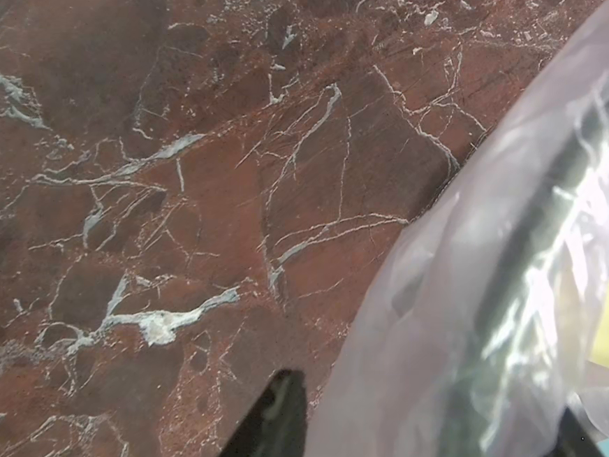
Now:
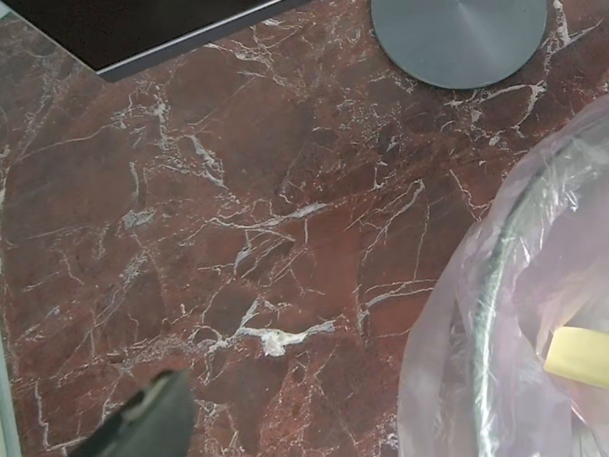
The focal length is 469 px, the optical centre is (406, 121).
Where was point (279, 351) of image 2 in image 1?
[167, 337]
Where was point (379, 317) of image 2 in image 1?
[298, 273]
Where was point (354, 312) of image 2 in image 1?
[263, 271]
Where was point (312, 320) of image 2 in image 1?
[207, 291]
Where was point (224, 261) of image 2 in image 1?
[66, 233]
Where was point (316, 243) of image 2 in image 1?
[197, 190]
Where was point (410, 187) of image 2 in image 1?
[321, 96]
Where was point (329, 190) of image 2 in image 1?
[205, 114]
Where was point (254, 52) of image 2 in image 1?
out of view
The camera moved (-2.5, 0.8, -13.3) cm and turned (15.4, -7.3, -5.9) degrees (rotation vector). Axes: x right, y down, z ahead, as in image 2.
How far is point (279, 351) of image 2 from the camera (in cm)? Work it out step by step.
Same point in image 1: (167, 337)
Lens distortion: small, but non-square pixels can throw off triangulation
Estimated depth ≈ 42.2 cm
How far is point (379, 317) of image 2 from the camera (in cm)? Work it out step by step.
Same point in image 1: (298, 273)
Lens distortion: small, but non-square pixels can throw off triangulation
Estimated depth ≈ 43.0 cm
